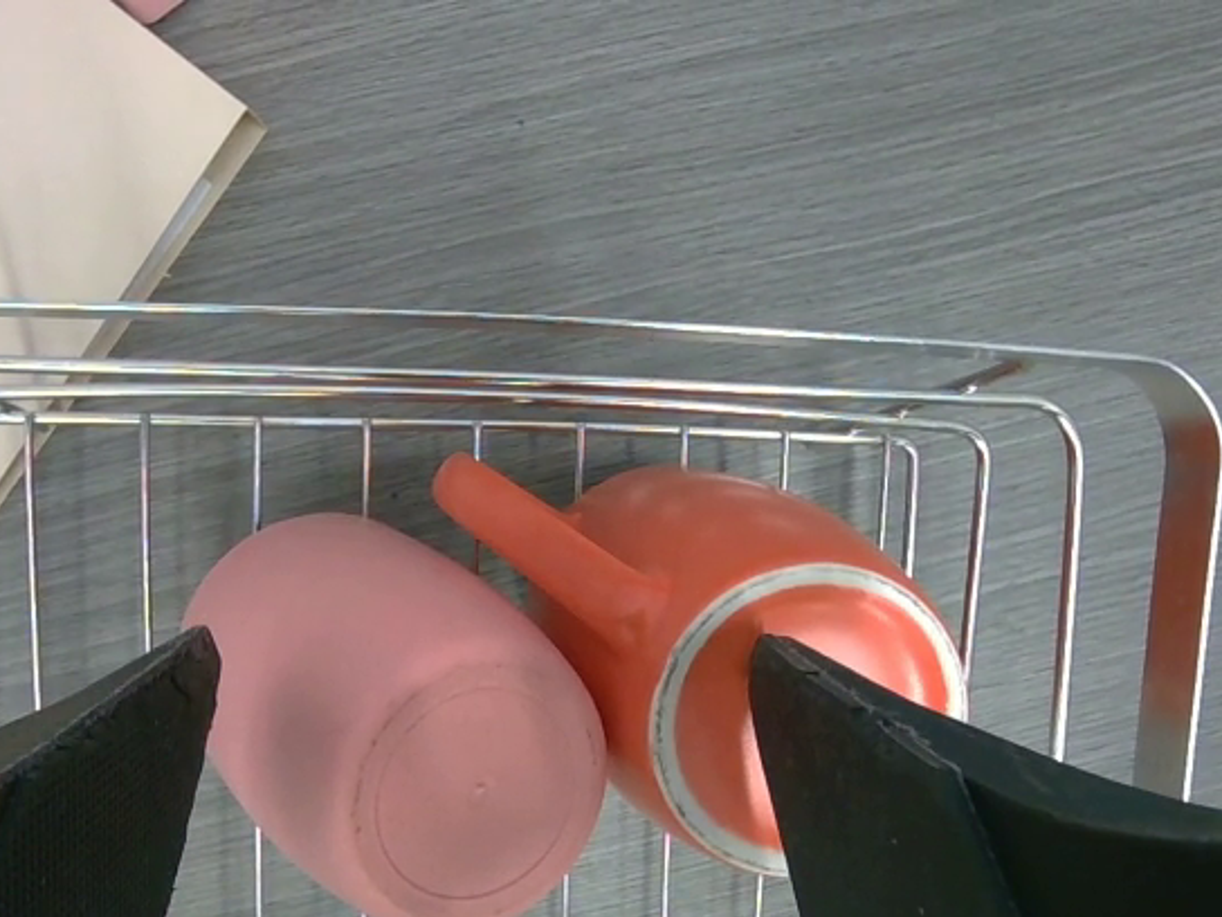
With x increasing rightward in the image, would sorting the list [the pink cup near (407,740), the orange cup near (661,574)] by ascending x leave it unchanged? yes
If the image is split into two equal columns numbered 0 and 1 from the left, which holds the dish rack near (877,425), column 0 or column 1? column 1
Hooking the pink cup near (407,740) and towing it rightward across the picture would take it which way, away from the centre or toward the centre? toward the centre
